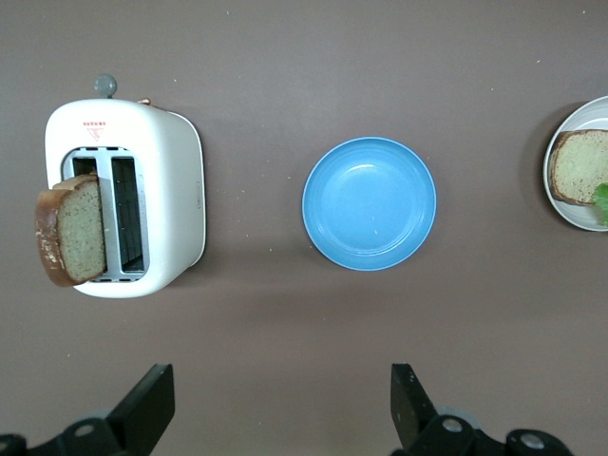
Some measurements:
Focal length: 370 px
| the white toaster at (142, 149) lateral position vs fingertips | left 165 millimetres |
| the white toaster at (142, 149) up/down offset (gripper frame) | up 130 millimetres |
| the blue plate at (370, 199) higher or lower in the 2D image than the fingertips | higher |
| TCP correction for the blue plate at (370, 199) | right 106 millimetres and up 77 millimetres |
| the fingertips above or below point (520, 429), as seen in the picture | above |
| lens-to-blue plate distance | 556 millimetres |
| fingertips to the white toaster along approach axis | 238 millimetres |
